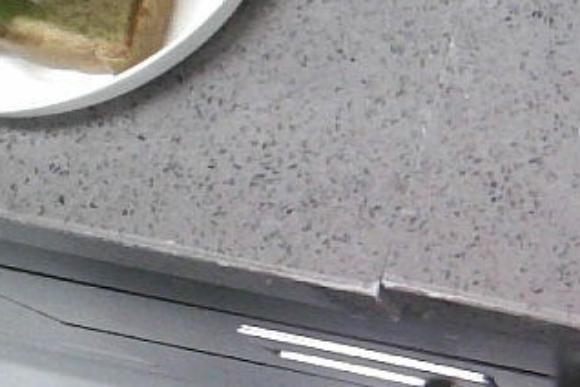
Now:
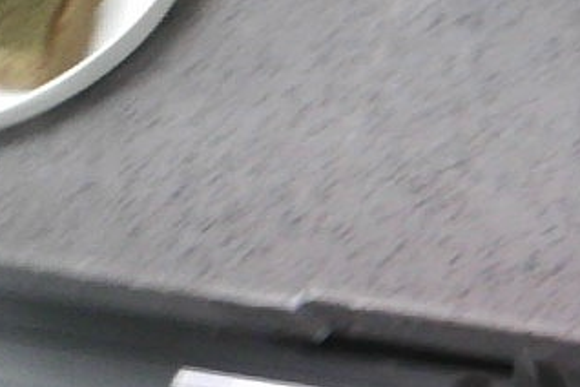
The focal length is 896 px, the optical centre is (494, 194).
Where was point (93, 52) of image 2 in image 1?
[176, 37]
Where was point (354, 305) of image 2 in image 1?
[430, 295]
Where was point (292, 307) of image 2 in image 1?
[370, 292]
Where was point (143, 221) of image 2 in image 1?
[222, 208]
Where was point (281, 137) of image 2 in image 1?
[357, 128]
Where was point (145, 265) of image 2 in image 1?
[224, 252]
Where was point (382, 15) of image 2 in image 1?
[458, 6]
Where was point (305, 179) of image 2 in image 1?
[381, 172]
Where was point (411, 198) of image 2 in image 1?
[485, 194]
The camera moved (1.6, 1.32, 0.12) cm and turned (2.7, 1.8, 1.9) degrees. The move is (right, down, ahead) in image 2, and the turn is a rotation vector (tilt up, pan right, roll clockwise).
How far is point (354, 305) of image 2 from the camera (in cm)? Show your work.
Match in image 1: (430, 295)
Lens distortion: small
With the camera's turn undone = (430, 295) rotated by (-2.7, -1.8, -1.9) degrees = (405, 341)
Parallax in x = 405 - 354 = 51 px
Pixels from centre = 405 - 494 = -89 px
Depth = (focal length · move right - pixels from centre · move ahead) / parallax = (896 · 1.6 - (-89) · 0.12) / 51 = (1433.6 - (-10.68)) / 51 = 1444.28 / 51 = 28.3 cm
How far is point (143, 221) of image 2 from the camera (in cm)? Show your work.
Match in image 1: (222, 208)
Lens distortion: small
With the camera's turn undone = (222, 208) rotated by (-2.7, -1.8, -1.9) degrees = (192, 260)
Parallax in x = 192 - 143 = 49 px
Pixels from centre = 192 - 494 = -302 px
Depth = (focal length · move right - pixels from centre · move ahead) / parallax = (896 · 1.6 - (-302) · 0.12) / 49 = (1433.6 - (-36.24)) / 49 = 1469.84 / 49 = 30.0 cm
